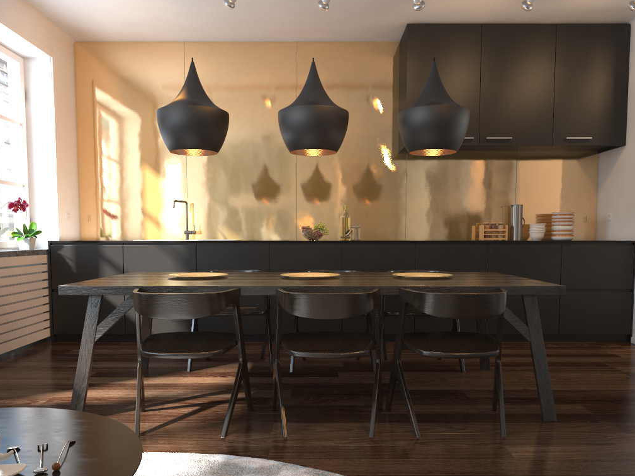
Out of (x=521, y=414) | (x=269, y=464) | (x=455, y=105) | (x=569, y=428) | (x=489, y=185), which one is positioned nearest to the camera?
(x=269, y=464)

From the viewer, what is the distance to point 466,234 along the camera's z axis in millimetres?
5493

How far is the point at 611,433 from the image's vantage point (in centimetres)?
254

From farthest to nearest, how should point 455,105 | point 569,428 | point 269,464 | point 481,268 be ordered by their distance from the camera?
point 481,268
point 455,105
point 569,428
point 269,464

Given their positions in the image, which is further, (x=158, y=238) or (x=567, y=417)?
(x=158, y=238)

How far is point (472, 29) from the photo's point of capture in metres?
5.01

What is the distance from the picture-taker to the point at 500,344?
2.73 m

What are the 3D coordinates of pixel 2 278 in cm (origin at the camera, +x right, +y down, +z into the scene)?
(-233, 30, 411)

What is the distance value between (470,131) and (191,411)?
3.48m

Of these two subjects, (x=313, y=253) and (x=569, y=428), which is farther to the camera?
(x=313, y=253)

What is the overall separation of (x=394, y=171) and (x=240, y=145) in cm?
152

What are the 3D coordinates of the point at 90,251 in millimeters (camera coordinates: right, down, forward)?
(-1949, 121, 4798)

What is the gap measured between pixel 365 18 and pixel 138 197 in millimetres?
2692

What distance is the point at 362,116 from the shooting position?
5.49 meters

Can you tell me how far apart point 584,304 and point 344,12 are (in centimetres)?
322

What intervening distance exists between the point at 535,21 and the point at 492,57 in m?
0.47

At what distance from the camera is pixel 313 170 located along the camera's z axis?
18.0ft

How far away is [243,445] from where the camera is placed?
2395 millimetres

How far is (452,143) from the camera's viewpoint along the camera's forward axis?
317cm

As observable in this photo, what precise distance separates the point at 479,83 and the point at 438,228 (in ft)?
4.49

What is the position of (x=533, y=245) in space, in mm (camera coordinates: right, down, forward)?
(1855, 66, 4786)

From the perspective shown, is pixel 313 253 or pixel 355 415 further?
pixel 313 253

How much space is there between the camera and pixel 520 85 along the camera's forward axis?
501cm
